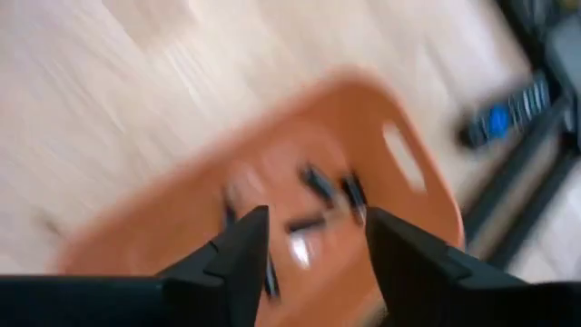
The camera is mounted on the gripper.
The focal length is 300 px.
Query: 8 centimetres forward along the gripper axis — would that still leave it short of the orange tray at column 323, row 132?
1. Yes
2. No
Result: 1.
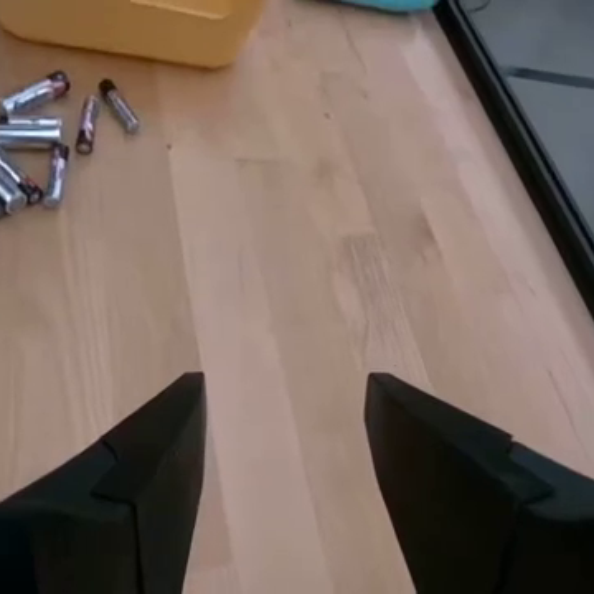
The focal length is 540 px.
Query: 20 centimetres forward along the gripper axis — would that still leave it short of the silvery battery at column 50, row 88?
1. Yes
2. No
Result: 1.
